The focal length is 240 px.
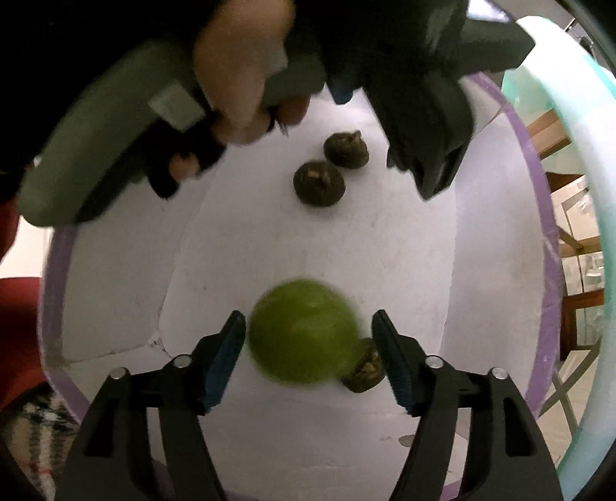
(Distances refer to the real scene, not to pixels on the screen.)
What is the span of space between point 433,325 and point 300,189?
0.566ft

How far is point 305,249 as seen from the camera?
0.653ft

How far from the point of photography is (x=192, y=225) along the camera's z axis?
7.47 inches

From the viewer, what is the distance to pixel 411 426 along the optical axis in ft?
0.489

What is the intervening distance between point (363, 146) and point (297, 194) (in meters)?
0.076

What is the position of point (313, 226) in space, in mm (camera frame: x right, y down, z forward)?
(4, -26, 204)

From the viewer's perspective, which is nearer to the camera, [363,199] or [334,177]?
[334,177]

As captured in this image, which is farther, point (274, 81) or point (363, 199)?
point (363, 199)

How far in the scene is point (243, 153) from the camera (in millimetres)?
212

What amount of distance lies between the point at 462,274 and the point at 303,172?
6.62 inches

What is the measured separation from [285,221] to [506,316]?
194 millimetres

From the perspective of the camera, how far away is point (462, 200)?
0.681 ft

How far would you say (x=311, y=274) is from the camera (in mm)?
194

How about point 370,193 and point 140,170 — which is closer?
point 140,170

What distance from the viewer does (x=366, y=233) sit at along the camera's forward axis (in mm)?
208

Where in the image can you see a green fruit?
[300, 333]

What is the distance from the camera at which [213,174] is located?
0.665ft

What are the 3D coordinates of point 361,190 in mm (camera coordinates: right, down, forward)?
(51, -63, 218)
